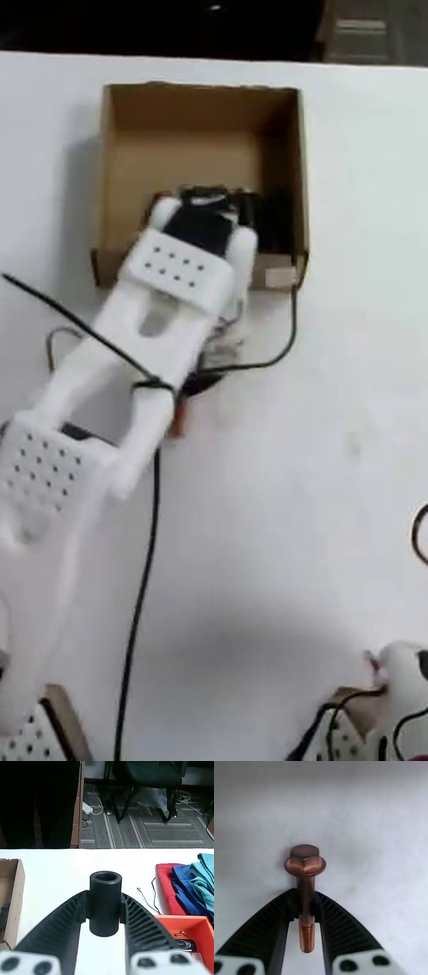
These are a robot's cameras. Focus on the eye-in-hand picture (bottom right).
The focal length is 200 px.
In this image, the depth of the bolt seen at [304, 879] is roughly 113 millimeters.
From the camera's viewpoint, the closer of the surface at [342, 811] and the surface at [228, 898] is the surface at [342, 811].
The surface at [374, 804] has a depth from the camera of 99 millimeters.
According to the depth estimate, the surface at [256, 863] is 117 millimeters from the camera.
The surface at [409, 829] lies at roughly 105 millimeters from the camera.
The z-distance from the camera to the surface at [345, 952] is 83 millimeters.
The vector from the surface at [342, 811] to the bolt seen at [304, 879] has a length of 42 millimeters.
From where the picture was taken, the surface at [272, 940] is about 90 millimeters away.
